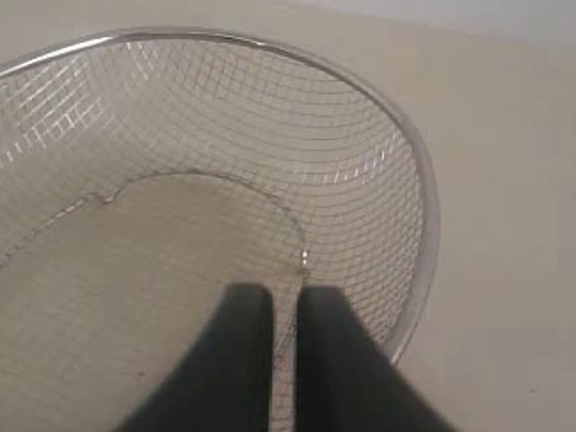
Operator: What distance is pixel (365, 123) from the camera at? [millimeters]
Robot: About 430 millimeters.
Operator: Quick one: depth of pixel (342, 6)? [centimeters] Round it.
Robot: Approximately 66 centimeters.
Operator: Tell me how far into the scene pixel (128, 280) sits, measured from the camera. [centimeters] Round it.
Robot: Estimated at 40 centimeters.
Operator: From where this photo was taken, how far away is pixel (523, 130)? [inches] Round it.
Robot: Around 22 inches.
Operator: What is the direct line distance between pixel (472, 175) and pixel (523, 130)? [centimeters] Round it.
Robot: Around 8 centimeters.
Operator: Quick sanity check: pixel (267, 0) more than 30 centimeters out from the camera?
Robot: yes
